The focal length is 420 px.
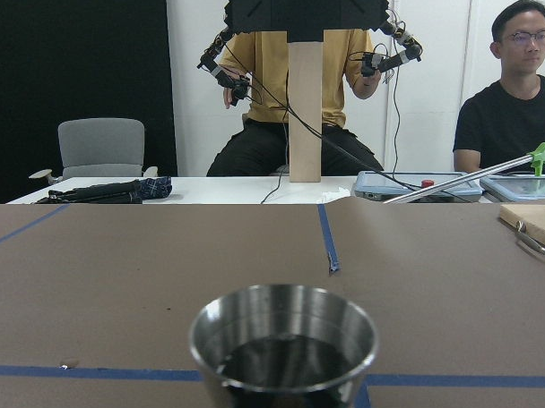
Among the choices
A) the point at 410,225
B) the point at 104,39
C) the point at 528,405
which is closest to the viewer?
the point at 528,405

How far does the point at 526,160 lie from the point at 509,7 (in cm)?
78.1

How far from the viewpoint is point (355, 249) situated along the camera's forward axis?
46.5cm

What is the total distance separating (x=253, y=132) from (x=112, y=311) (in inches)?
50.39

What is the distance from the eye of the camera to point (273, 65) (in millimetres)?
1599

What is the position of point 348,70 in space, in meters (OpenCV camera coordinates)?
(0.297, -0.525, 1.640)

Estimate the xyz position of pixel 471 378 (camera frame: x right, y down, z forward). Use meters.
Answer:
(0.125, 0.109, 0.259)

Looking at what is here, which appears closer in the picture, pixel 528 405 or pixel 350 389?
pixel 350 389

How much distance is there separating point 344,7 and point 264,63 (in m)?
0.549

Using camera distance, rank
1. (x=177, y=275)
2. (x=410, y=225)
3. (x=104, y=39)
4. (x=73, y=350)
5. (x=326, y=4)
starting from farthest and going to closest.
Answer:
(x=104, y=39)
(x=326, y=4)
(x=410, y=225)
(x=177, y=275)
(x=73, y=350)

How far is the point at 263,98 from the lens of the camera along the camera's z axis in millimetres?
1654

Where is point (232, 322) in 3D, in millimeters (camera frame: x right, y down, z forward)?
(-21, 63, 221)

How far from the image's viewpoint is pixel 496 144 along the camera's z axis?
5.265 ft

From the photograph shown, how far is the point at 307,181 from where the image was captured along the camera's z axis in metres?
1.250

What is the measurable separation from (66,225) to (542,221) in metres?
0.603

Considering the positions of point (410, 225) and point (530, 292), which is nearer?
point (530, 292)

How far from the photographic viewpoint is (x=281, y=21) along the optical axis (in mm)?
1134

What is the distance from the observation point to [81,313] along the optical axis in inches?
13.56

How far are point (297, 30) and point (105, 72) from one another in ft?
4.931

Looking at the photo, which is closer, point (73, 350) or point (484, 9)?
point (73, 350)

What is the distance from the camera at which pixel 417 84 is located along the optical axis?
2408 mm

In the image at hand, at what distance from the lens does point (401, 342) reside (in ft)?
0.976

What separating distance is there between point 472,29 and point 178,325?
2544mm
